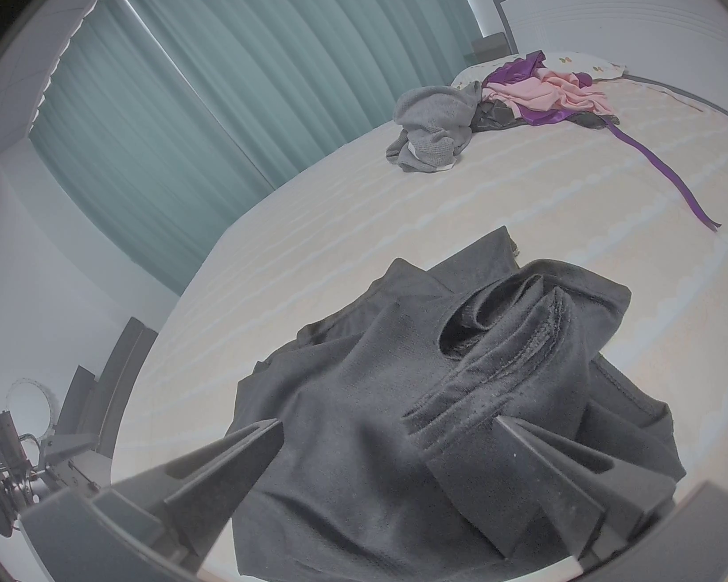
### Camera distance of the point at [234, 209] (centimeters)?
about 162.0 centimeters

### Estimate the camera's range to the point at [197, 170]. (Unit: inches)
about 53.8 inches

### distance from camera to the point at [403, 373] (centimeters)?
about 13.6 centimeters

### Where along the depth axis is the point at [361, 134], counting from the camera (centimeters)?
about 135.1 centimeters

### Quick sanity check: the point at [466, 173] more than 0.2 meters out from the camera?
yes

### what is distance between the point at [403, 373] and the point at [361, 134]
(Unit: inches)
about 63.9 inches

